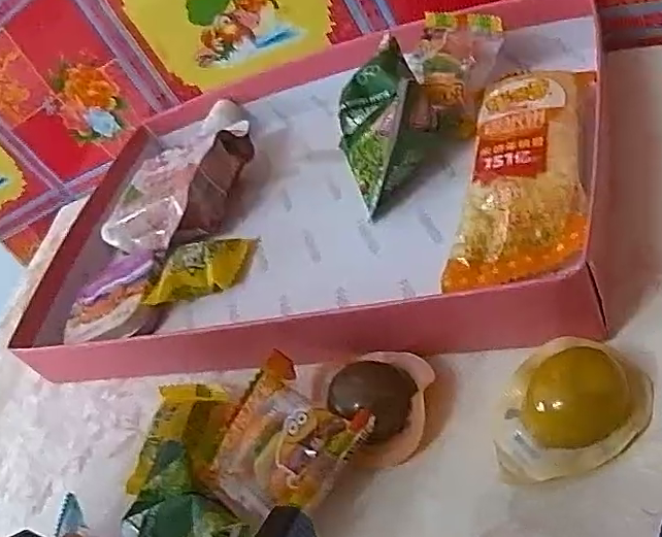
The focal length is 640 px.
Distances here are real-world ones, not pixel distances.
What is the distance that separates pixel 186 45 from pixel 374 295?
204 mm

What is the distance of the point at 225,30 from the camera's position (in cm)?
32.3

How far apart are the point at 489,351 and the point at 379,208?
3.51 inches

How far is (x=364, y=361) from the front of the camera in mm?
188

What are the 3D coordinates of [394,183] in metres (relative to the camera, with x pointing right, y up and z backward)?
(0.024, 0.033, -0.247)

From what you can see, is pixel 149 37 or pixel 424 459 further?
pixel 149 37

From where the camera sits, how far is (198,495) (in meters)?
0.170

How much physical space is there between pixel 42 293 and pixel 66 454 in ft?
0.302

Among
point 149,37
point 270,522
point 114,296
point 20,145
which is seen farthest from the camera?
point 20,145

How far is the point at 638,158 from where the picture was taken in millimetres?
204

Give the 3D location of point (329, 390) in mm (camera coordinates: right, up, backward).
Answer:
(-1, -36, -186)

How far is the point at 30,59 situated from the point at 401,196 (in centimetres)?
27.8

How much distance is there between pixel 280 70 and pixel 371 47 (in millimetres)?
53

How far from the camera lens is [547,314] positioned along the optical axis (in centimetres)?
16.1

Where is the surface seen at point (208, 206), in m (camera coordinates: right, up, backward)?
(-0.058, 0.029, -0.295)

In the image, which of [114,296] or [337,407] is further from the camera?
[114,296]

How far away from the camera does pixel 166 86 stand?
362 millimetres

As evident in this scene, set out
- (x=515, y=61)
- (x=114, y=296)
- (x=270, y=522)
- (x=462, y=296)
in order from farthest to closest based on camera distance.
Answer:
(x=114, y=296), (x=515, y=61), (x=462, y=296), (x=270, y=522)

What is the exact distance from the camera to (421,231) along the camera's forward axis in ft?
0.758

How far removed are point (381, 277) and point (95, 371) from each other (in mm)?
142

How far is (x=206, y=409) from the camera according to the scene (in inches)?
8.45

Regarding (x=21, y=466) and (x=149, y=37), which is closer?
(x=21, y=466)

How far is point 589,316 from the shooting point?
0.158 meters
